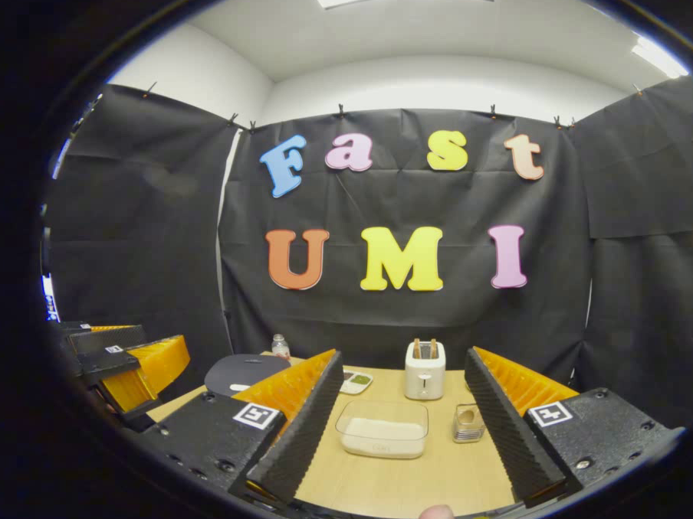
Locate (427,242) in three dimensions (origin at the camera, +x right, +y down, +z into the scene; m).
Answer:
(0.351, -0.086, 1.034)

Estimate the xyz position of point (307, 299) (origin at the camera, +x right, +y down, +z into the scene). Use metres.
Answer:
(-0.184, 0.205, 1.101)

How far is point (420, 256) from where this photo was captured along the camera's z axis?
1032mm

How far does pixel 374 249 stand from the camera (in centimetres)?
108.0

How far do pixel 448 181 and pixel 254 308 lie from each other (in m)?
1.162

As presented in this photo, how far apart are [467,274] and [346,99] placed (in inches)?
65.54

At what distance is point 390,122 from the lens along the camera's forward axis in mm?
1122

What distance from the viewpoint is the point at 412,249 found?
1045mm

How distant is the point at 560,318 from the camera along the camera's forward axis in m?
0.773

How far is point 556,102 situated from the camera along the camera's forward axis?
1020mm

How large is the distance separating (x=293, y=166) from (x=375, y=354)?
1.090m

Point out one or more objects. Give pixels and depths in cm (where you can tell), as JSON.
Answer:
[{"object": "white chopstick holder", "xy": [425, 370], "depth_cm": 63.0}, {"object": "small glass jar", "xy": [467, 424]}]

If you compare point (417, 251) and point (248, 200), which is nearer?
point (417, 251)

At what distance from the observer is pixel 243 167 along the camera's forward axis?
1192 mm

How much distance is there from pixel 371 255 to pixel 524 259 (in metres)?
0.698

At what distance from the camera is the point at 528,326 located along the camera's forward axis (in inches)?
32.59

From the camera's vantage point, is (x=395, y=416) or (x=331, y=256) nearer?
(x=395, y=416)

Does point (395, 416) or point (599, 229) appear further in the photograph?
point (599, 229)
